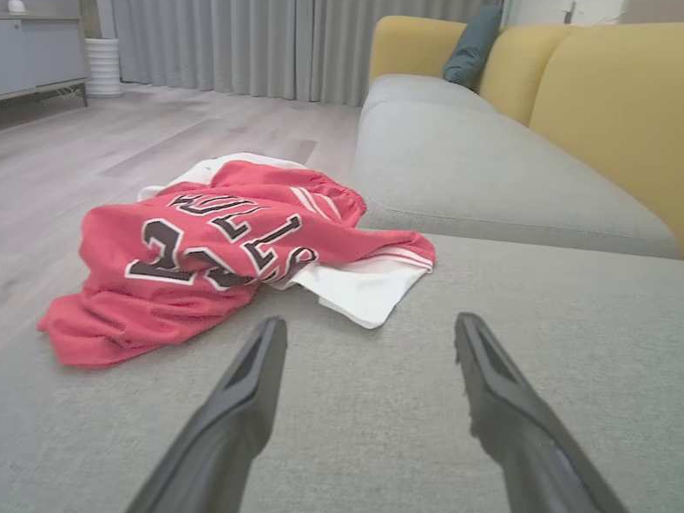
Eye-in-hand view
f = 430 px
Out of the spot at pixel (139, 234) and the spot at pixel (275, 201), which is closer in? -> the spot at pixel (139, 234)
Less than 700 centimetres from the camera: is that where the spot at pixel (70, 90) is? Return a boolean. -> true
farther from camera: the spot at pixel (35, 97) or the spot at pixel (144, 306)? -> the spot at pixel (35, 97)
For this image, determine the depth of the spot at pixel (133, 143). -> ~211.1 centimetres
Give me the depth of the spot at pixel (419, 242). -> ~40.9 centimetres
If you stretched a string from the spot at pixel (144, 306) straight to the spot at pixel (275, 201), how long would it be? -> ~13.9 centimetres
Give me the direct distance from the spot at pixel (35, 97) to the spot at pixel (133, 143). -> ~134.1 centimetres
